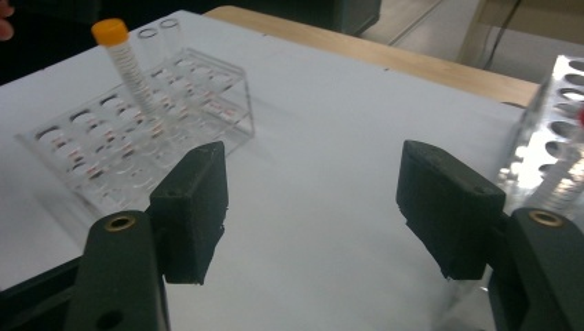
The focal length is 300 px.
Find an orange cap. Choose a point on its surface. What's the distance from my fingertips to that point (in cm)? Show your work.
Where the fingertips would meet: at (315, 188), depth ≈ 11.2 cm
Orange cap: at (108, 31), depth ≈ 20.4 cm
Ahead = object depth − fingertip depth = 20.4 − 11.2 = 9.2 cm
Right of the fingertips ≈ -13.5 cm
Down from the fingertips ≈ -10.1 cm
Straight-line distance = √(ahead² + right² + down²) = √(9.2² + (-13.5)² + (-10.1)²) = 19.2 cm
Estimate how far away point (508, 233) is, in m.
0.07
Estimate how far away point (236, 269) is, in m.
0.21
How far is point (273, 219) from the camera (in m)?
0.24
